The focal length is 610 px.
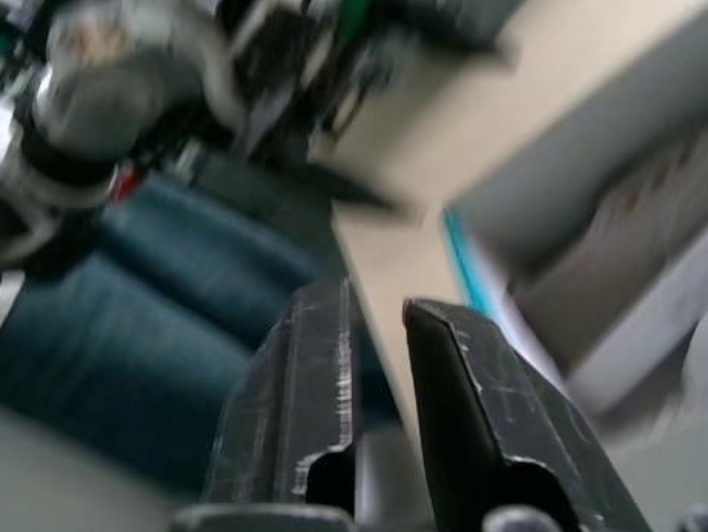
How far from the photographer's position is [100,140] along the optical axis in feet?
1.002

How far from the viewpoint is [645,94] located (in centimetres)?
27.0

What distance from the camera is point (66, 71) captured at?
0.274m

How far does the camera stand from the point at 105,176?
0.343 metres

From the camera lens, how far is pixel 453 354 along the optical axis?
7.5 cm

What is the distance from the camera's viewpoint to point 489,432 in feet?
0.212

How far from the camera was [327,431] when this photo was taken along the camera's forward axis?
62 mm

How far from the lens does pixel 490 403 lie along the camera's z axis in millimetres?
67

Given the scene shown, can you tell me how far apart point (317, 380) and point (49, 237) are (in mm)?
347

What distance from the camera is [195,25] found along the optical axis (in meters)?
0.261

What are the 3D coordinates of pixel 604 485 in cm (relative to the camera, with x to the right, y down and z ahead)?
(2.6, 2.2, 6.2)

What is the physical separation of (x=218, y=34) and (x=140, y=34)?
3.5cm

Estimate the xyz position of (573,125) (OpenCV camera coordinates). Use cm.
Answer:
(9.9, -6.3, 27.8)

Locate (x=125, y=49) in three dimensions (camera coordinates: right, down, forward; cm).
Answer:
(-10.2, -9.6, 26.7)
